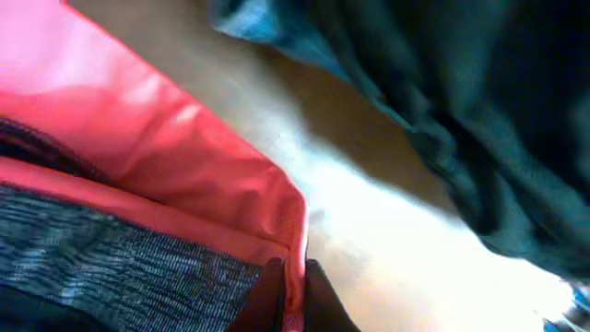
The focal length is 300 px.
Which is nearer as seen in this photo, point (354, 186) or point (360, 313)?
point (354, 186)

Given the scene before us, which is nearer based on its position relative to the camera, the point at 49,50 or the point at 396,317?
the point at 49,50

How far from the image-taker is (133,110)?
120 mm

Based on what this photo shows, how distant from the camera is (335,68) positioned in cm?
12.3

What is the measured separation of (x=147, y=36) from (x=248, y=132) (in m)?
0.058

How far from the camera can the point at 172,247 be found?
136 mm

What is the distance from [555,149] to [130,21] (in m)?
0.161

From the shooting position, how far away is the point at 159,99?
122 mm

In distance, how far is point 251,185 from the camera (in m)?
0.140

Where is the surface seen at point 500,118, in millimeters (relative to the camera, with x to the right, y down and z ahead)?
(70, -16, 100)

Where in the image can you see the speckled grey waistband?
(111, 249)

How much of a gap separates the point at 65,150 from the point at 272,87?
0.295 feet

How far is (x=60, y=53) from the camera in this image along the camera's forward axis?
0.345 ft

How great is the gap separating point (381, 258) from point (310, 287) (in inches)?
6.51

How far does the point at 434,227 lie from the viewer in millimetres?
235

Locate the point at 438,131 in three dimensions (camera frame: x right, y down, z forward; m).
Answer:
(0.053, -0.012, 0.109)

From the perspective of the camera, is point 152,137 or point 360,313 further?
point 360,313

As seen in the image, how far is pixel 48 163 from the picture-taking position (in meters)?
0.118
